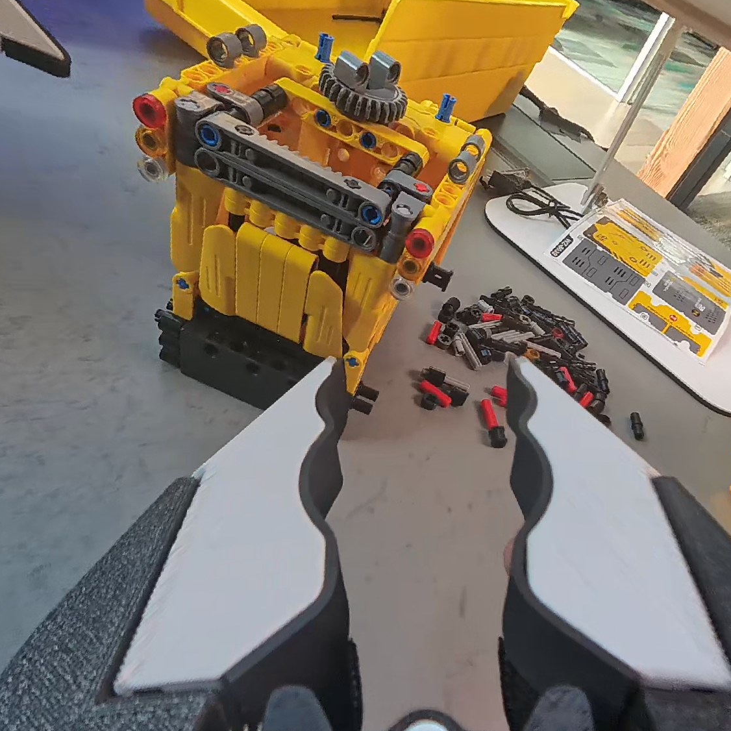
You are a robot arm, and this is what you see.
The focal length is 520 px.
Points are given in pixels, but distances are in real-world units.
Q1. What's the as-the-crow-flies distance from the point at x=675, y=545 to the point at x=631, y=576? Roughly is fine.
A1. Around 1 centimeter.

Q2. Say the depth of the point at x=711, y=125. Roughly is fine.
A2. The camera is 211 centimeters from the point at x=711, y=125.

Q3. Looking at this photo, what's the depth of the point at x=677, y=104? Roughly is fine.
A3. It's roughly 411 centimeters from the lens.

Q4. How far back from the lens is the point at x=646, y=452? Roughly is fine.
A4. Maybe 25 centimeters.

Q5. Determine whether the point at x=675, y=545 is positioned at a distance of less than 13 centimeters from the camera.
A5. Yep.

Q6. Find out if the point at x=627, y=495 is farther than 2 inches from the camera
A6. Yep.

